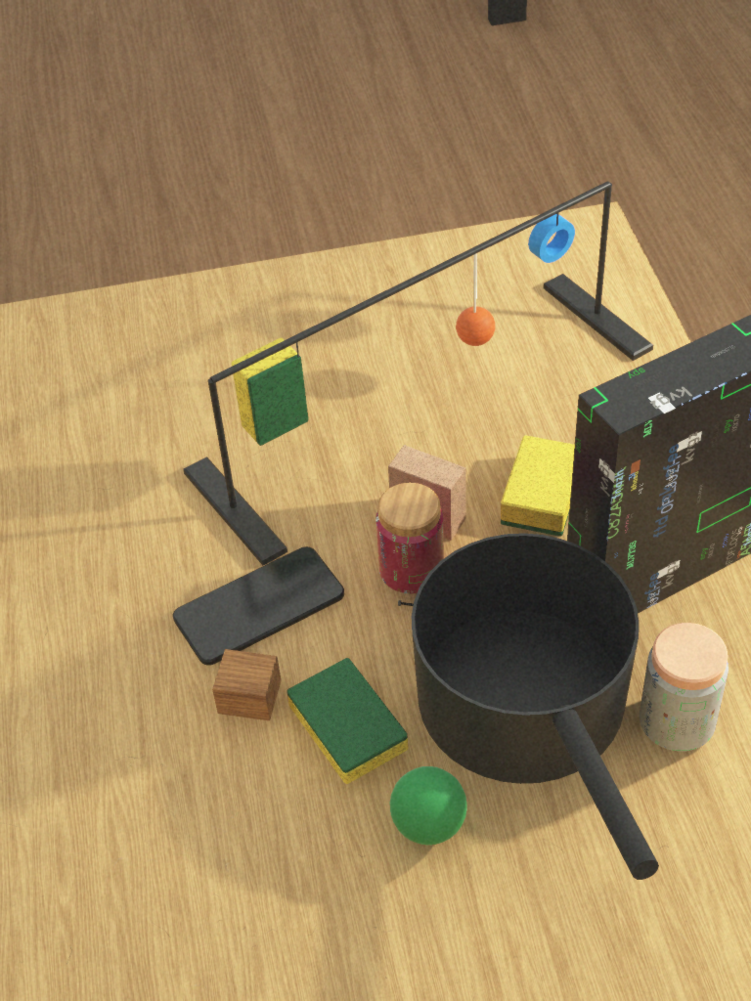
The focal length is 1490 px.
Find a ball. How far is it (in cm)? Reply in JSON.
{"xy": [428, 805], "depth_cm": 125.5}
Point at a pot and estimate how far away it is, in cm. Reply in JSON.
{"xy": [530, 657], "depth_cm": 142.3}
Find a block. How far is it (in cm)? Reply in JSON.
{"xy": [246, 684], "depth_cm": 137.0}
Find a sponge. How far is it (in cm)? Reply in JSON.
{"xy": [347, 720], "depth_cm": 135.9}
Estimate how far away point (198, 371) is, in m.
1.714
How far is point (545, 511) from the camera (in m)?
1.505
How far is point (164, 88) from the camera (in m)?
3.773
